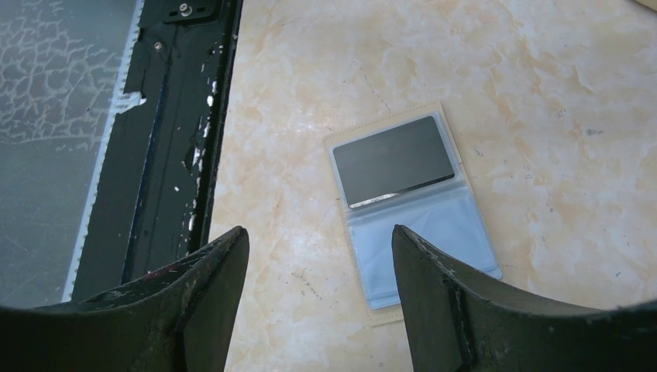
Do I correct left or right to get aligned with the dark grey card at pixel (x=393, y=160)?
Looks like right.
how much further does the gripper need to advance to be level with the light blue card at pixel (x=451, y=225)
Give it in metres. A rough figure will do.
Around 0.06m to go.
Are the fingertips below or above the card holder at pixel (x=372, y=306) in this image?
In the image, the fingertips are above the card holder at pixel (x=372, y=306).
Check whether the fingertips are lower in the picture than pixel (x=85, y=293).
No.
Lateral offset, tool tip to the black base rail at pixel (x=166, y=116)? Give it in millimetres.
Approximately 163mm to the left.
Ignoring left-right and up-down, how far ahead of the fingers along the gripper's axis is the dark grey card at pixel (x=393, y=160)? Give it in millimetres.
About 109mm along the axis.
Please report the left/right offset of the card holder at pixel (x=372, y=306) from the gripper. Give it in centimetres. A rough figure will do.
Should be 4cm to the right.
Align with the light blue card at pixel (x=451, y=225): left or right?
The answer is right.
